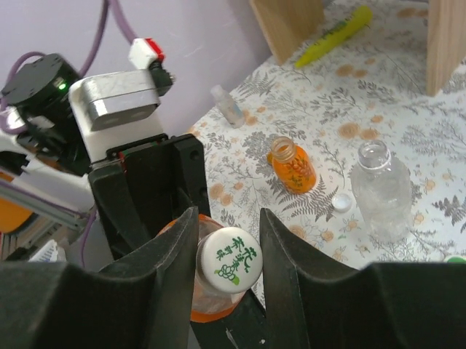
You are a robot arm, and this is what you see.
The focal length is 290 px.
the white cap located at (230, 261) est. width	2.8 centimetres
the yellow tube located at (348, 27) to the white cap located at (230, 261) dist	74.9 centimetres
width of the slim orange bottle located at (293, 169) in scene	6.1 centimetres
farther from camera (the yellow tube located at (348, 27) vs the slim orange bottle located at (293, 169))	the yellow tube
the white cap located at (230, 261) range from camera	12.1 centimetres
